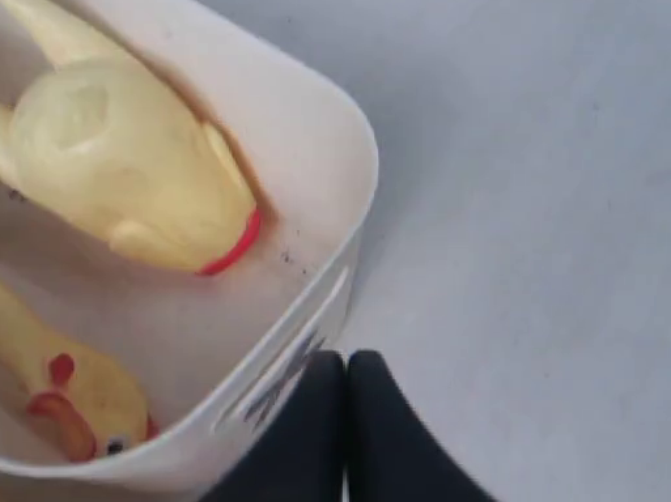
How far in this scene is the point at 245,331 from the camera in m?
0.37

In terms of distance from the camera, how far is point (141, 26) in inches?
12.43

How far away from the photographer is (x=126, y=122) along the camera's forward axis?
0.933ft

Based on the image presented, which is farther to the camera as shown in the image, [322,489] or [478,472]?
[478,472]

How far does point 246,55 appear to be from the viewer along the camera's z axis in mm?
279

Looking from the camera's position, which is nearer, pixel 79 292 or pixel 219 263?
pixel 219 263

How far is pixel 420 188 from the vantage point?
41.0 centimetres

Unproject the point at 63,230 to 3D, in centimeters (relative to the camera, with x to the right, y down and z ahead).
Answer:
(-16.9, -1.3, 40.4)

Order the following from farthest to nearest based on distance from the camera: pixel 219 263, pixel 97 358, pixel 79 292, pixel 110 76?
1. pixel 79 292
2. pixel 219 263
3. pixel 97 358
4. pixel 110 76

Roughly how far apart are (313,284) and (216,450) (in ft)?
0.27

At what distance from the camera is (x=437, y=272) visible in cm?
38.1

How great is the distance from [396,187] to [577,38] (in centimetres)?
17.9

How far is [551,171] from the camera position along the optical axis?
1.342 feet

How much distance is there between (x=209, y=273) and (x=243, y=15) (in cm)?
23.0

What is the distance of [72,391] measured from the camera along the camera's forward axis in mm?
289

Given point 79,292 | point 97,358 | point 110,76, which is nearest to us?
point 110,76

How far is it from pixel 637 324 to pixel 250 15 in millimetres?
343

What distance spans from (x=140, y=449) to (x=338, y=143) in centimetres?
14.2

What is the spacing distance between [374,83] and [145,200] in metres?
0.21

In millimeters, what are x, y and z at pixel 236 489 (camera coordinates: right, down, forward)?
(-11, 27, 74)

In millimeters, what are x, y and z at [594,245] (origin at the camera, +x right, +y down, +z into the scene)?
(154, -4, 384)

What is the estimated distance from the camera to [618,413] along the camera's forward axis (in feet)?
1.12

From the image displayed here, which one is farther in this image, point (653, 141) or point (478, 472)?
point (653, 141)
